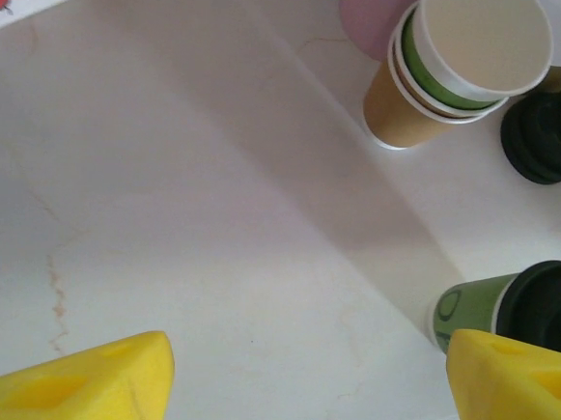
L/R of the black lid at (548, 131) w.r.t. gripper: right
the black lid at (548, 131) observed depth (inches): 13.5
